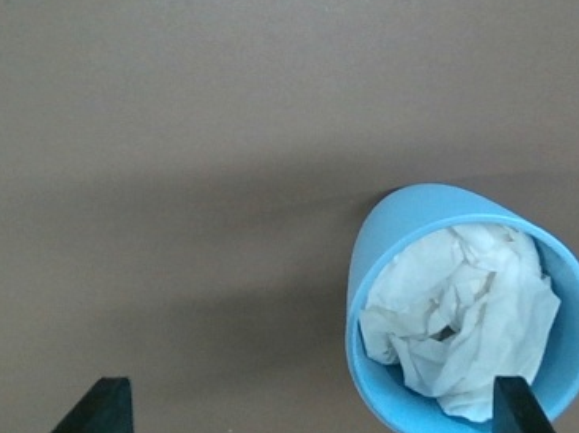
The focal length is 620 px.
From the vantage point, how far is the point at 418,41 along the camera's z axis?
265mm

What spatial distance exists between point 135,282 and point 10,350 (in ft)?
0.223

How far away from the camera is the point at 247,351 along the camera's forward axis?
304 millimetres

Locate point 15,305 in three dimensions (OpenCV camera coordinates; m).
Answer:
(-0.126, 0.040, 0.302)

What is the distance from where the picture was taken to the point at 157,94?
0.275 meters

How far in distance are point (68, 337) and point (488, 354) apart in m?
0.196

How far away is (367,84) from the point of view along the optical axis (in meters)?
0.271

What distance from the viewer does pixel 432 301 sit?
0.740 feet

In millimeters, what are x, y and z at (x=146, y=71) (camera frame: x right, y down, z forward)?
(-63, -64, 273)

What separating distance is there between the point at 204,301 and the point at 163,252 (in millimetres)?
30

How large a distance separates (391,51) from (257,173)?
82 mm

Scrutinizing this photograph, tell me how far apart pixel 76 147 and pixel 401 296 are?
0.159m

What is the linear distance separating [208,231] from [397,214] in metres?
0.101

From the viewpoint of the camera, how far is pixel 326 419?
0.312 meters

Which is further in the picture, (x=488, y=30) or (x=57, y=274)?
(x=57, y=274)

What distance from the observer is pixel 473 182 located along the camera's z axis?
280 mm

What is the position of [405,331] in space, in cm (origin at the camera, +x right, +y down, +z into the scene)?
(4.3, 4.2, 22.8)

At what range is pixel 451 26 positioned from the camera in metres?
0.263

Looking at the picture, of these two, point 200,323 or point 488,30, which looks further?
point 200,323

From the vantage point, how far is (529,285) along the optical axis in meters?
0.206
